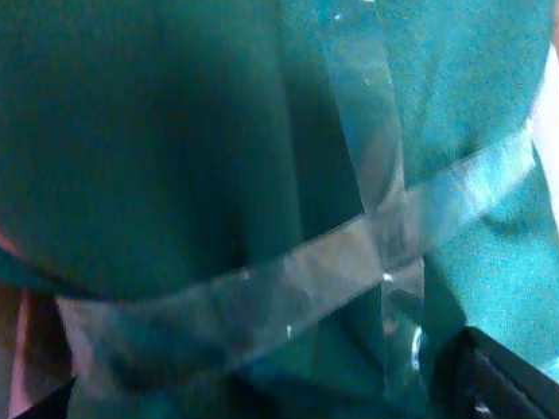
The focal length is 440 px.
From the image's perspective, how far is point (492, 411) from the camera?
0.08 m

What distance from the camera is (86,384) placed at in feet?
0.23

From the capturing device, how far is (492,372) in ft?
0.25

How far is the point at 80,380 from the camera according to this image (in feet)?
0.23

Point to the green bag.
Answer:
(204,131)

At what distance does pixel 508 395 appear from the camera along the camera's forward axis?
0.232 ft

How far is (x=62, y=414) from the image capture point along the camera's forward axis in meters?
0.06
